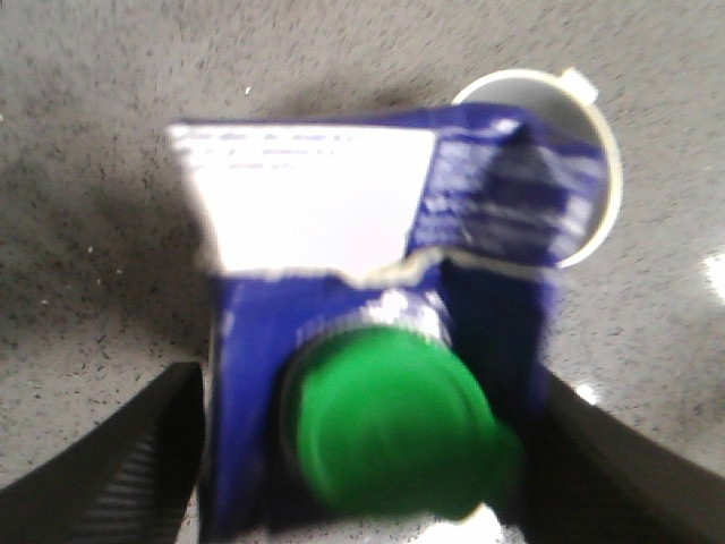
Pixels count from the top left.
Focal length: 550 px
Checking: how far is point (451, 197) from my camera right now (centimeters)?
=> 9.6cm
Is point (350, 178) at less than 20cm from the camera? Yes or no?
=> yes
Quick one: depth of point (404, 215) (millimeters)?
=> 95mm
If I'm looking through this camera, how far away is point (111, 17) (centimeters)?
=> 28.8cm
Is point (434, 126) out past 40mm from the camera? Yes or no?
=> yes
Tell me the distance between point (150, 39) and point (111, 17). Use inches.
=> 0.8in
